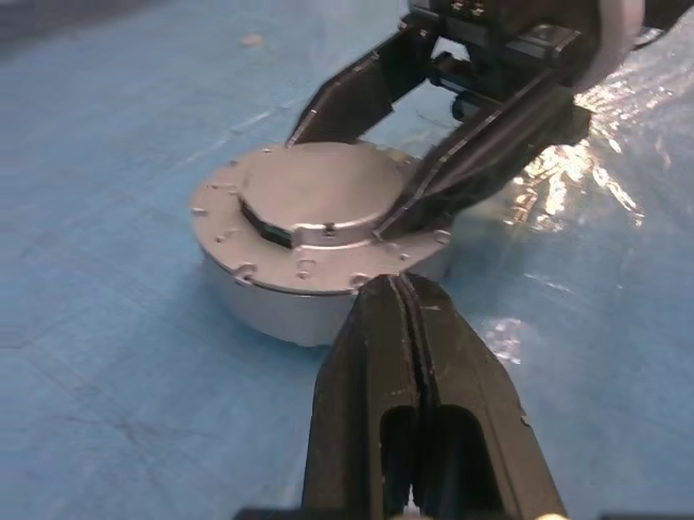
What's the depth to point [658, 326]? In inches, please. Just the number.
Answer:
5.9
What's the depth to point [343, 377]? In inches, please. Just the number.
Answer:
2.7
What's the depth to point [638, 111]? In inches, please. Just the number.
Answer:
10.0
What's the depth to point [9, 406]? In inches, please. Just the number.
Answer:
5.5
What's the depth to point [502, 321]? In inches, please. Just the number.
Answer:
6.2
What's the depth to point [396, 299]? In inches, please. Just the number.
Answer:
3.2
